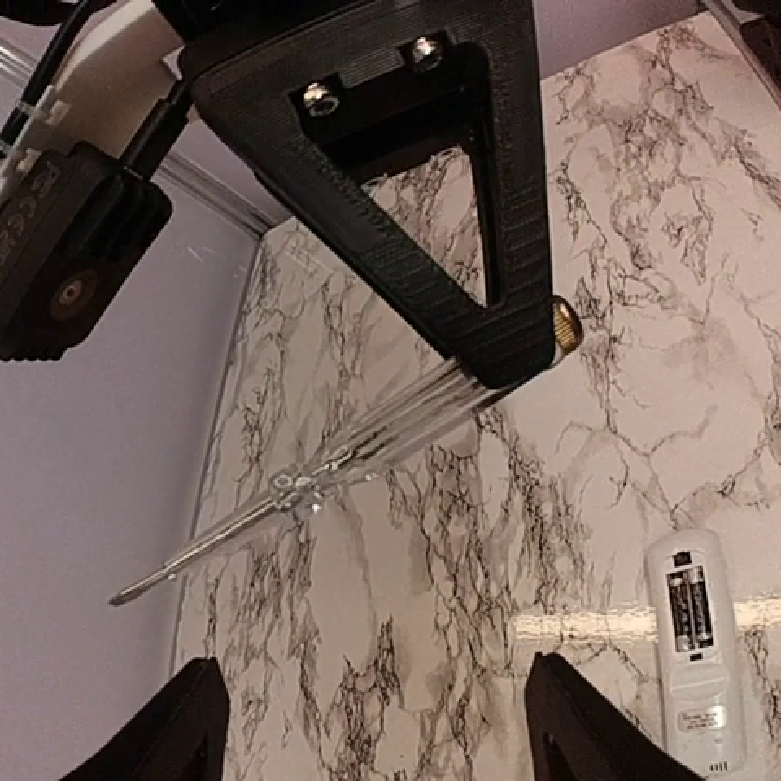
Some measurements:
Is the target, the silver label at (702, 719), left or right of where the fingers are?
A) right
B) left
A) right
